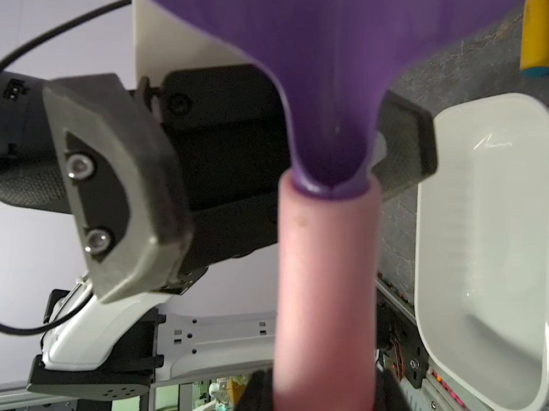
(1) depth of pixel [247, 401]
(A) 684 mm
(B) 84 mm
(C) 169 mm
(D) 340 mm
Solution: (B)
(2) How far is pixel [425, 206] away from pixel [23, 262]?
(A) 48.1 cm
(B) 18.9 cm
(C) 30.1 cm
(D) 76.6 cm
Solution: (D)
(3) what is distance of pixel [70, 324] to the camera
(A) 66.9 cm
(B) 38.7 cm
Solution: (B)
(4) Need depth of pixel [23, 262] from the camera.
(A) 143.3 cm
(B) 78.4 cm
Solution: (B)
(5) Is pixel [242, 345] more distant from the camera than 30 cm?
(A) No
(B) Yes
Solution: (B)
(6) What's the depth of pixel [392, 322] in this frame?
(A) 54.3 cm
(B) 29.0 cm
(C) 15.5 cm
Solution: (A)
